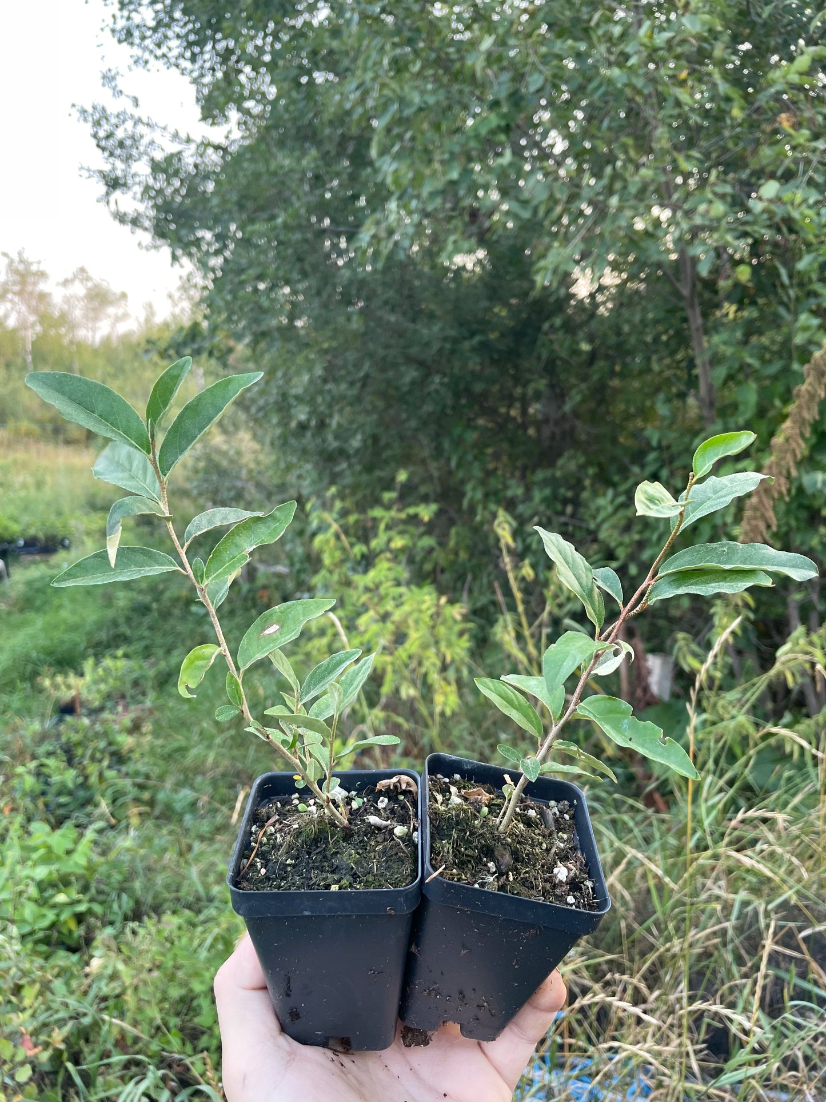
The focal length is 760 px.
Prompt: the depth at the square nursery pot at 330,941 in cm? A rough figure will do.
Response: 29 cm

Prompt: Give me the width of the square nursery pot at 330,941, please. In cm, please. A rough figure will do.
Response: 6 cm

Prompt: Give me the depth of the seedling in pot at 214,574. In cm, please. A rough figure will do.
Response: 25 cm

